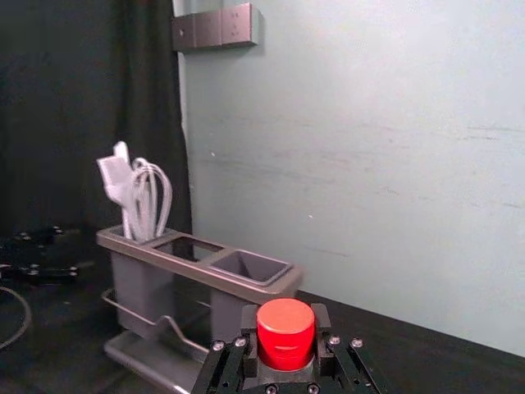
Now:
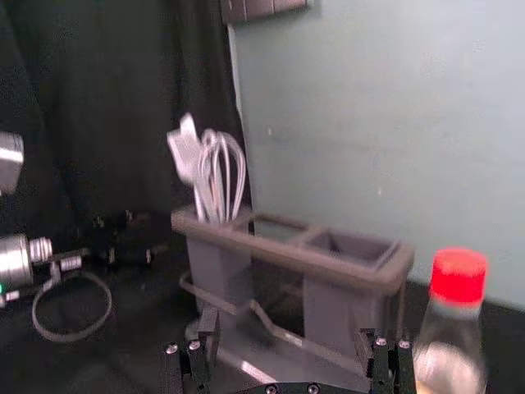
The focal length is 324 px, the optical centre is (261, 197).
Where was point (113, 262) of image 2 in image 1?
[35, 277]
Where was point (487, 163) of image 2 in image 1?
[398, 197]
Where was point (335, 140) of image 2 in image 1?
[272, 167]
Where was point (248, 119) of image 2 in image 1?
[193, 141]
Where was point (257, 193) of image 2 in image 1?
[199, 212]
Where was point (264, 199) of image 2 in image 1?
[205, 219]
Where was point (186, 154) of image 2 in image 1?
[116, 177]
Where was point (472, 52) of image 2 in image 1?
[387, 102]
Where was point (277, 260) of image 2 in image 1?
[189, 276]
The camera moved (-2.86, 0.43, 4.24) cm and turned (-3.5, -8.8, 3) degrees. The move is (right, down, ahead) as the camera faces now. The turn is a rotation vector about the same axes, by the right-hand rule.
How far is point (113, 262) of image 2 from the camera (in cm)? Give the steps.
In image 1: (35, 277)
Lens distortion: small
With the camera's turn undone = (35, 277) rotated by (3.5, 8.8, -3) degrees = (108, 260)
Shift in x = 108 − 113 = -5 px, too small to triangulate
Depth by eye ≈ 39.2 cm
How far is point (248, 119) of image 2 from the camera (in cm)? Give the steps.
In image 1: (193, 141)
Lens distortion: small
With the camera's turn undone = (193, 141) rotated by (3.5, 8.8, -3) degrees = (240, 124)
Shift in x = 240 − 248 = -8 px, too small to triangulate
Depth by eye ≈ 96.6 cm
